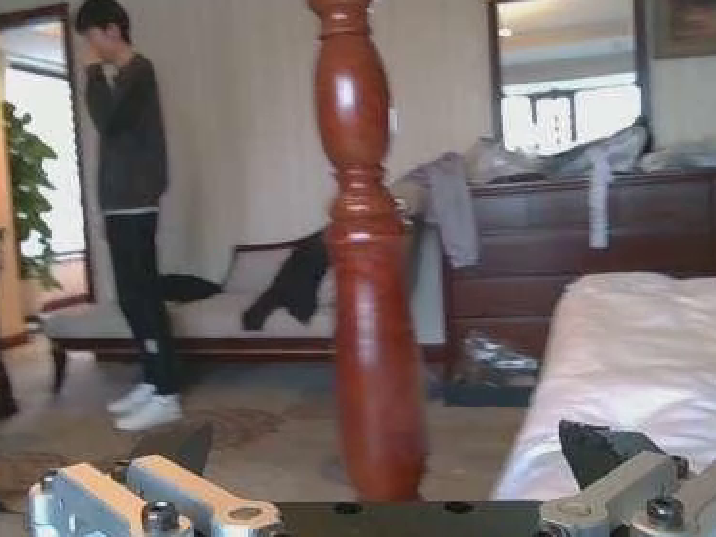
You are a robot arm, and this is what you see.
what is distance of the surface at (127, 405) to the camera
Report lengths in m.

I'd estimate 3.16 m.

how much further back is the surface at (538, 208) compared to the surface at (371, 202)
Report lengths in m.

My estimate is 2.45 m.

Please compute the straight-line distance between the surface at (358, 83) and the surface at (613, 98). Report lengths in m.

Estimated: 3.06 m.

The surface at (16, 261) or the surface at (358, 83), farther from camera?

Farther: the surface at (16, 261)

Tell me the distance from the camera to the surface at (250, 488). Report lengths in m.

The surface at (250, 488) sits about 2.32 m away.

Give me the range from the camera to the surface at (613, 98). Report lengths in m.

Around 3.51 m.

